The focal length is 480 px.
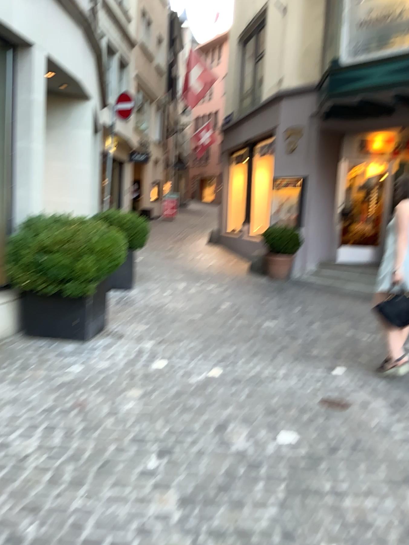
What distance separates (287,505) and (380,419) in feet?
3.76

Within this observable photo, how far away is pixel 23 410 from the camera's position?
300cm

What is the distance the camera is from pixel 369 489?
2.43 meters

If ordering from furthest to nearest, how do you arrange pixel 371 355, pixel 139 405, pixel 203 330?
pixel 203 330, pixel 371 355, pixel 139 405

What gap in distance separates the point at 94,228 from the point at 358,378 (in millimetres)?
2651

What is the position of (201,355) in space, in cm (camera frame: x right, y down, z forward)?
(-3, 75, 433)

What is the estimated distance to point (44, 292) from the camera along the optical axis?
4216 millimetres

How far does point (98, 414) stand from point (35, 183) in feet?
8.54

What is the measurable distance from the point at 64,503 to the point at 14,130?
3.38 m

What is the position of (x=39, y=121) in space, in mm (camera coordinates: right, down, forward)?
(-1609, -1474, 4683)

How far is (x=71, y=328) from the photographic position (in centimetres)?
434

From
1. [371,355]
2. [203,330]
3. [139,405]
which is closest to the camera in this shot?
[139,405]

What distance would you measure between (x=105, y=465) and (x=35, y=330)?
2211 millimetres

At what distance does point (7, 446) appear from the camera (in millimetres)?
2584

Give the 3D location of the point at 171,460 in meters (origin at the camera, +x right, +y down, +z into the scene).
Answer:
(-0.18, 1.00, 2.58)

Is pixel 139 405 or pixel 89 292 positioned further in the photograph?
pixel 89 292

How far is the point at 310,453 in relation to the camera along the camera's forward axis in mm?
2786

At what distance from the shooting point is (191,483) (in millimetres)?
2397

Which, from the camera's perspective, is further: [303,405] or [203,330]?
[203,330]

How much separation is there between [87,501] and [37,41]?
13.5 feet

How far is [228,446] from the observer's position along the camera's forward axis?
278cm

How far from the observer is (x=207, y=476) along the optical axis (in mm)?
2469
